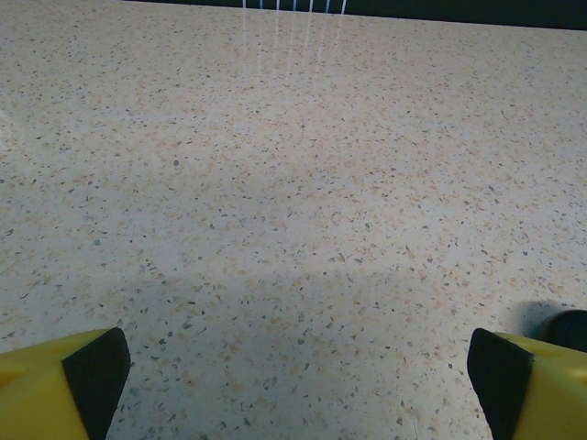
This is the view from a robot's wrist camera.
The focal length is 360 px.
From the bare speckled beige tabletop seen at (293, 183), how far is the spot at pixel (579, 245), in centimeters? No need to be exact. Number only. 18
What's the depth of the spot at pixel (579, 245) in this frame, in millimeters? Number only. 218
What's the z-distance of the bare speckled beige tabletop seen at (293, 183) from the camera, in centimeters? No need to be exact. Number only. 23
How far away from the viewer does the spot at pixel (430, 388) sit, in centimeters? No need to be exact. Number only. 16
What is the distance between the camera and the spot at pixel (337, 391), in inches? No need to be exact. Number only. 6
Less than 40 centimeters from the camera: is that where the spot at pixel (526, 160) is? yep
